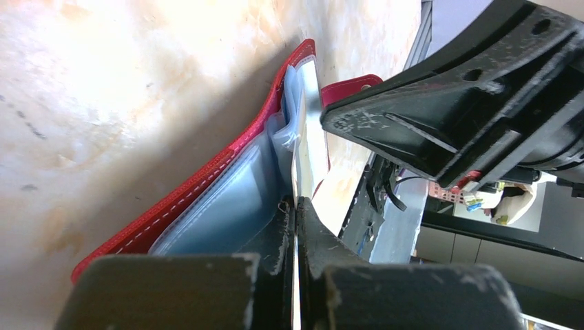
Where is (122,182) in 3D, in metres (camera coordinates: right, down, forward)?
(-0.057, 0.006, 0.097)

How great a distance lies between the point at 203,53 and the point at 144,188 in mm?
57

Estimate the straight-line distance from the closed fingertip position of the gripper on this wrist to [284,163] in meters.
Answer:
0.023

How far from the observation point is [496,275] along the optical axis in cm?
3.2

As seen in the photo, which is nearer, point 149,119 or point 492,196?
point 149,119

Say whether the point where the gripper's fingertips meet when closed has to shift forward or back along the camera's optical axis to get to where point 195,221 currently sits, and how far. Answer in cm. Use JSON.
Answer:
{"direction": "back", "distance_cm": 4.3}

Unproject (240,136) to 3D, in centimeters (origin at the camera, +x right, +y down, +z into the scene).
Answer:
(-2.3, -1.2, 12.4)

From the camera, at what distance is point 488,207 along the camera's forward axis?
76.8cm

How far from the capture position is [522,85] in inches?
5.72

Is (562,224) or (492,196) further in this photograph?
(562,224)

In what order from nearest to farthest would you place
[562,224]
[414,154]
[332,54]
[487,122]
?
[487,122] < [414,154] < [332,54] < [562,224]

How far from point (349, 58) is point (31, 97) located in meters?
0.220

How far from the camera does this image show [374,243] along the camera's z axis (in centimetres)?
39.3

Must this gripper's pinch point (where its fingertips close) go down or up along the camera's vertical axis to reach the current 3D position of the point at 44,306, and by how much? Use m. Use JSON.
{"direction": "down", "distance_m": 0.021}

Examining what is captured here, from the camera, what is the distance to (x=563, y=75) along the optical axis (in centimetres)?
14.3

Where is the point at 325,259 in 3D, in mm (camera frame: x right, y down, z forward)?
(7, 24, 74)

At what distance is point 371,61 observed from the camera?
0.298 meters

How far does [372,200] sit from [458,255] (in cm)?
465.4

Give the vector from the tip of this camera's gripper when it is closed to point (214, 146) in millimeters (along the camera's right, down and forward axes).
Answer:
(-36, -27, -19)

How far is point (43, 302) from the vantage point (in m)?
0.082

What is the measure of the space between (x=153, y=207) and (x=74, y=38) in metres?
0.054

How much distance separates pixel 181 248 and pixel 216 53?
0.078 meters

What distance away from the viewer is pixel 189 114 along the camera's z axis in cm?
11.6

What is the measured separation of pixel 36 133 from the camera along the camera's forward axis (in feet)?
0.248

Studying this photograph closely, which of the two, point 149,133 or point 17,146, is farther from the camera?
point 149,133

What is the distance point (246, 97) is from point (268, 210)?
5.5 centimetres

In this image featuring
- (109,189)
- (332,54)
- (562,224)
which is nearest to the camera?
(109,189)
